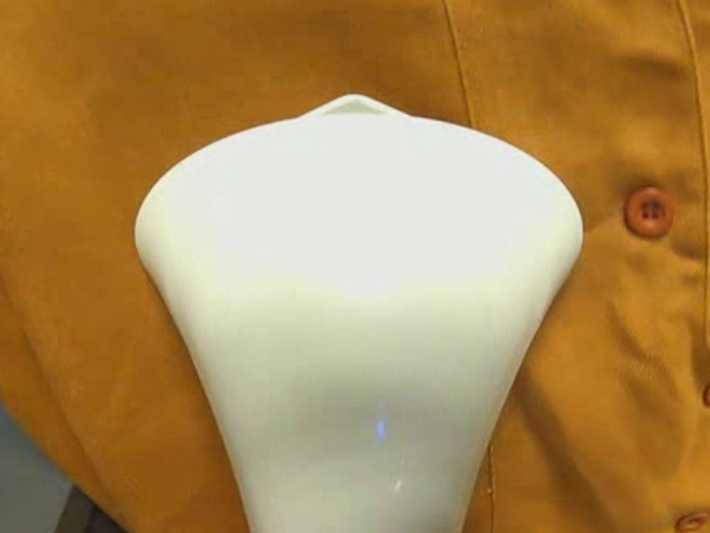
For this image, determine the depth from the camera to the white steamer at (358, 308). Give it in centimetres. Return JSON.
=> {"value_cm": 11.5}
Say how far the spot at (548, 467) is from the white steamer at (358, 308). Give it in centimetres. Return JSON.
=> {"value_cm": 10.7}
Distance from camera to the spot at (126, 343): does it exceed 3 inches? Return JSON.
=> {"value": true}
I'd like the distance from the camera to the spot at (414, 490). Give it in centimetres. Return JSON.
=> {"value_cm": 10.8}
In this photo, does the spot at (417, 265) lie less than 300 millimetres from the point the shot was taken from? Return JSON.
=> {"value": true}
